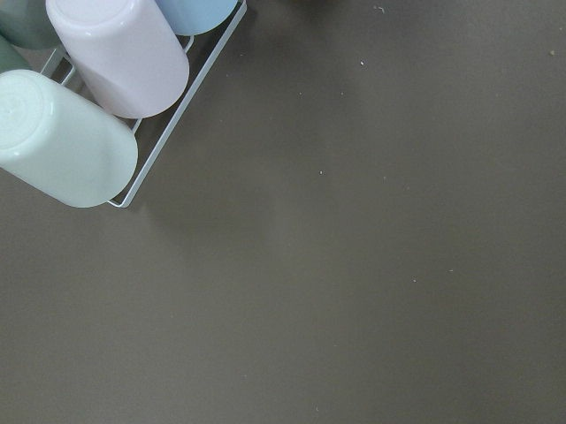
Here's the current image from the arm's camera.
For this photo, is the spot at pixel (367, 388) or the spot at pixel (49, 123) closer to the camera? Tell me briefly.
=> That would be the spot at pixel (49, 123).
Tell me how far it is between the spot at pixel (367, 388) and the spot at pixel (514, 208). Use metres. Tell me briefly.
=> About 0.217 metres.
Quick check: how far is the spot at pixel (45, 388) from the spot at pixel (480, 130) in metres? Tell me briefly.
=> The distance is about 0.475 metres.
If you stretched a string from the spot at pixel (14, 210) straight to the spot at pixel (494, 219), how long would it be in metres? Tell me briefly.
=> I get 0.452 metres.
